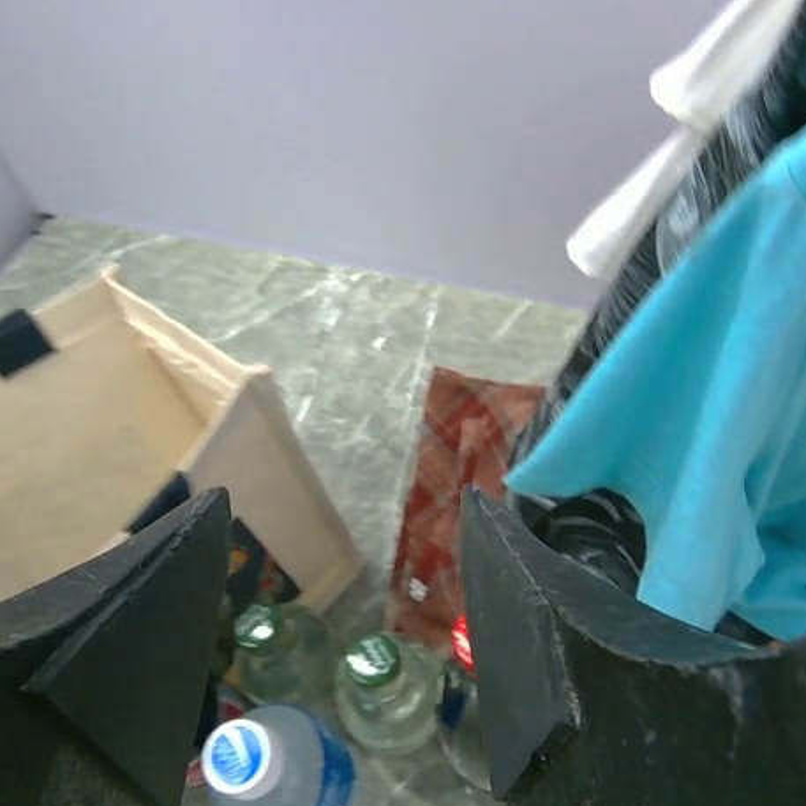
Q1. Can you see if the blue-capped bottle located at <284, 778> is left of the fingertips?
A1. Yes.

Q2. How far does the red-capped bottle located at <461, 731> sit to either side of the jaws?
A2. 0.05 meters right.

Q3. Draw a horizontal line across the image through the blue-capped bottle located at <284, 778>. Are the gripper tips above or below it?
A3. Above.

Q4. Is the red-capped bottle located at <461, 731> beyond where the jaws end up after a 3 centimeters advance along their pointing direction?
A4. No.

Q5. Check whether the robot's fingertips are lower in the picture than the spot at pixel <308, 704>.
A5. No.

